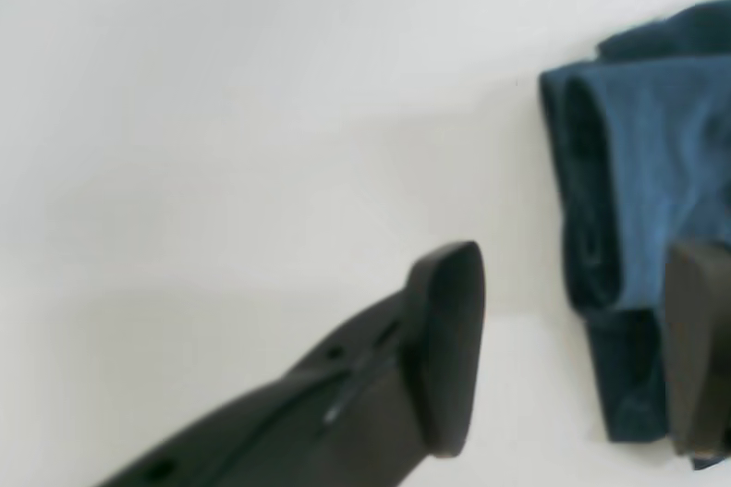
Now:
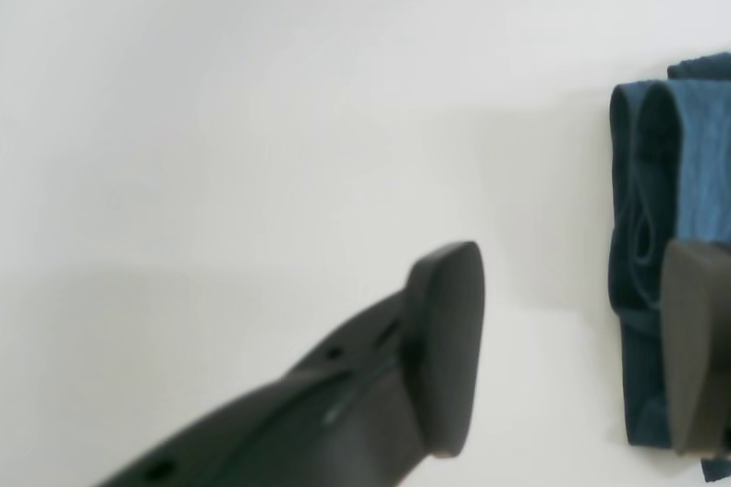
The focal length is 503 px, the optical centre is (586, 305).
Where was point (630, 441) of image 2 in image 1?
[611, 438]
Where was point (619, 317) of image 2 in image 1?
[582, 317]
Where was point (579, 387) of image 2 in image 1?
[551, 395]
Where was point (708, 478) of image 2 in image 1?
[695, 467]
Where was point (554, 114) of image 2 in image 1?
[484, 114]
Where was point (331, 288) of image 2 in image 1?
[279, 329]
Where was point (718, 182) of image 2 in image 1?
[660, 171]
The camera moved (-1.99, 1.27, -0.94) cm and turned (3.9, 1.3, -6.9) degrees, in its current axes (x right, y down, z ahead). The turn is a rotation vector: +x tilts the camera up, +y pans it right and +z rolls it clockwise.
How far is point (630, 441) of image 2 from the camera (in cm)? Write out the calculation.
Same point in image 1: (611, 438)
Lens distortion: small
With the camera's turn undone = (611, 438) rotated by (-3.9, -1.3, 6.9) degrees = (581, 477)
Parallax in x = 581 - 630 = -49 px
Pixels from centre = 581 - 586 = -5 px
Depth = (focal length × move right - pixels from centre × move ahead) / parallax = (503 × (-1.99) - (-5) × (-0.94)) / (-49) = (-1000.97 - 4.7) / (-49) = -1005.67 / (-49) = 20.5 cm
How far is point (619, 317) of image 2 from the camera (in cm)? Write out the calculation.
Same point in image 1: (582, 317)
Lens distortion: small
With the camera's turn undone = (582, 317) rotated by (-3.9, -1.3, 6.9) degrees = (567, 350)
Parallax in x = 567 - 619 = -52 px
Pixels from centre = 567 - 586 = -19 px
Depth = (focal length × move right - pixels from centre × move ahead) / parallax = (503 × (-1.99) - (-19) × (-0.94)) / (-52) = (-1000.97 - 17.86) / (-52) = -1018.83 / (-52) = 19.6 cm
